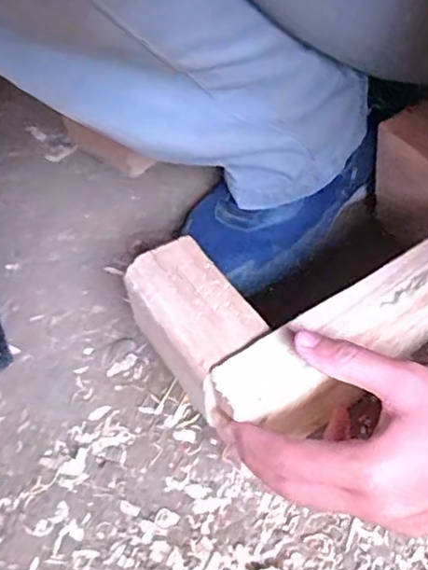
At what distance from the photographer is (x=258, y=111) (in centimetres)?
40.0

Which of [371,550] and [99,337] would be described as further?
[99,337]

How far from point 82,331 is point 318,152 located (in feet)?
0.806

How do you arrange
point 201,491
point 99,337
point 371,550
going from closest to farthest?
point 371,550 < point 201,491 < point 99,337

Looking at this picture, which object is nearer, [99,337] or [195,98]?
[195,98]

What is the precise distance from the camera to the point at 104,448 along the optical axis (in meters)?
0.446

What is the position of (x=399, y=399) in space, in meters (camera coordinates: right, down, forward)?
(0.095, 0.058, 0.289)

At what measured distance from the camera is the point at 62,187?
60.9 cm

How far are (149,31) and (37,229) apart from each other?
309 mm

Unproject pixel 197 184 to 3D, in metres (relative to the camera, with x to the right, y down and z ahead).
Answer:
(-0.013, -0.098, 0.589)

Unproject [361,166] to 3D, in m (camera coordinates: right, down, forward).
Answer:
(0.124, -0.098, 0.480)

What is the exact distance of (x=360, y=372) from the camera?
0.978ft

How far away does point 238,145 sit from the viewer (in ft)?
1.339

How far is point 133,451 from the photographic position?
0.442 meters

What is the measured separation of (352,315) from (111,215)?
30.1 centimetres

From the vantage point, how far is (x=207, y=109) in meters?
0.386

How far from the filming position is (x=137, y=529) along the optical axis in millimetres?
406

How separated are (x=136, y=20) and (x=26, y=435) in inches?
12.21

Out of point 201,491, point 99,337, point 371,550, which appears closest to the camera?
point 371,550

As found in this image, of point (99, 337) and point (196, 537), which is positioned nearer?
point (196, 537)

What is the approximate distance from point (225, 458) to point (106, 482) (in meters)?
0.085

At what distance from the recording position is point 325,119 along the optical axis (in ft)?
1.380

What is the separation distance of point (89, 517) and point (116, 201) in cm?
29.2
